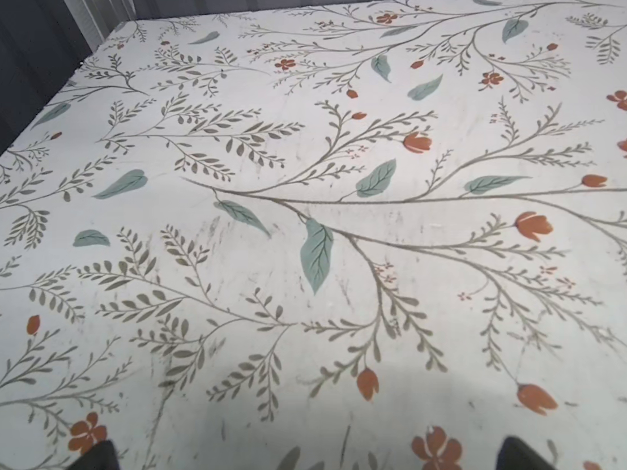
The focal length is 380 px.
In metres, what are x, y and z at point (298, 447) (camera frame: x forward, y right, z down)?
(0.131, -0.005, 0.069)

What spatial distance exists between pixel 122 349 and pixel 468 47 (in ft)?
0.909

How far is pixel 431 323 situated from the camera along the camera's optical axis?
15.3 cm

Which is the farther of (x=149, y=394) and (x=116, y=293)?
(x=116, y=293)

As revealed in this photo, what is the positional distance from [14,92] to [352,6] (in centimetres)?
29.8

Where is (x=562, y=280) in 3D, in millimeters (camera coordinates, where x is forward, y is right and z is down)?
(157, 101, 17)

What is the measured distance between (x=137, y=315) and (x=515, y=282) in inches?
6.47

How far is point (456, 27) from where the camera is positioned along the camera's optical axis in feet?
0.950

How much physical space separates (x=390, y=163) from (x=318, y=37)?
0.152m

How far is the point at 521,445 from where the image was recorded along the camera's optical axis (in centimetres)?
8.8

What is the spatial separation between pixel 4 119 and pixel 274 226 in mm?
279

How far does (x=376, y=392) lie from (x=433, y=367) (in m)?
0.023

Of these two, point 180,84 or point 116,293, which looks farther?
point 180,84

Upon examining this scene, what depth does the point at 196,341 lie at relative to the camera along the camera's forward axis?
0.527 feet

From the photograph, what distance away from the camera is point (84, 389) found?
153mm

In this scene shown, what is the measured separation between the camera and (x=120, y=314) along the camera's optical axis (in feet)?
0.569

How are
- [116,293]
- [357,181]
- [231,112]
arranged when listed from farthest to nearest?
[231,112], [357,181], [116,293]

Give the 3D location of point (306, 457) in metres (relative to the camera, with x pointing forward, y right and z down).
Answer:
(0.129, -0.002, 0.071)

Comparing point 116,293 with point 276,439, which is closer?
point 276,439

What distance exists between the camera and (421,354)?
14.6 cm

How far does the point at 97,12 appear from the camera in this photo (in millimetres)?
398

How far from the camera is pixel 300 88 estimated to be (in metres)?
0.268

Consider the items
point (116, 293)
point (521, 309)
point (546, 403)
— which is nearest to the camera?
point (546, 403)
